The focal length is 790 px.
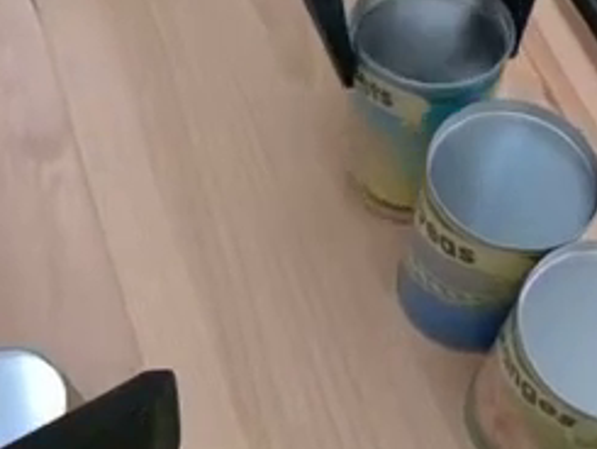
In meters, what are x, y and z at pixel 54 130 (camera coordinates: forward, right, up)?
(0.601, -0.175, 0.067)

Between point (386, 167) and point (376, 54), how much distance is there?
59mm

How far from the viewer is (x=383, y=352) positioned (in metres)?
0.356

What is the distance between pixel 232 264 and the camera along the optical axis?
1.248ft

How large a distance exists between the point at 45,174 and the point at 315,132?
0.811ft

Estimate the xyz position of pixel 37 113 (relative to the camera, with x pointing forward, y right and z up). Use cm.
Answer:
(60.9, -19.0, 8.1)

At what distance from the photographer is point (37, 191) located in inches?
22.64

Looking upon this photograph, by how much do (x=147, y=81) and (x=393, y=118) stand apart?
162mm

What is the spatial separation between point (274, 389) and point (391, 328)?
0.060m

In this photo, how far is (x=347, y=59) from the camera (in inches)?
12.97

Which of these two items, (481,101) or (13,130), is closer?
(481,101)

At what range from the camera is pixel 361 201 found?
0.400 meters

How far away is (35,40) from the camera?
646 mm

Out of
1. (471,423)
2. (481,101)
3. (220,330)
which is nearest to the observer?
(481,101)

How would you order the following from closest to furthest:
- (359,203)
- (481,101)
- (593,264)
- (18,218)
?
(593,264) → (481,101) → (359,203) → (18,218)

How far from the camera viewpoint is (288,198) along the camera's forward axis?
0.400m

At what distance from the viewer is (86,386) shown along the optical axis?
50.1 cm

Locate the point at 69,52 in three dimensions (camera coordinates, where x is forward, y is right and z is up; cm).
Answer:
(45.0, -12.3, 9.3)

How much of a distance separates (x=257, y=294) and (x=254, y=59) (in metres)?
0.144

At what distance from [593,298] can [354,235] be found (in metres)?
0.145

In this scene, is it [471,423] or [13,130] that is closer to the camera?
[471,423]

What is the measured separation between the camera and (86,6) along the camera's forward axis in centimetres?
46.8

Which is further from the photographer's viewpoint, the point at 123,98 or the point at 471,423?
the point at 123,98
